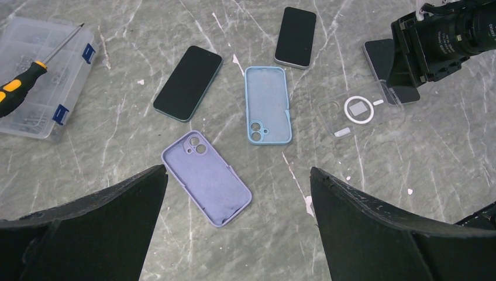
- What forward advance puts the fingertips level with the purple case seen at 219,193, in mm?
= 106
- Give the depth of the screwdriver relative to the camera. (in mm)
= 360
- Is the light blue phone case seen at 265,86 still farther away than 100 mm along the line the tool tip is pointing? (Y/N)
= Y
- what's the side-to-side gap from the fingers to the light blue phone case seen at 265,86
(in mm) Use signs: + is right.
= 37
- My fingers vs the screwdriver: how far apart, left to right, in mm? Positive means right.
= -331
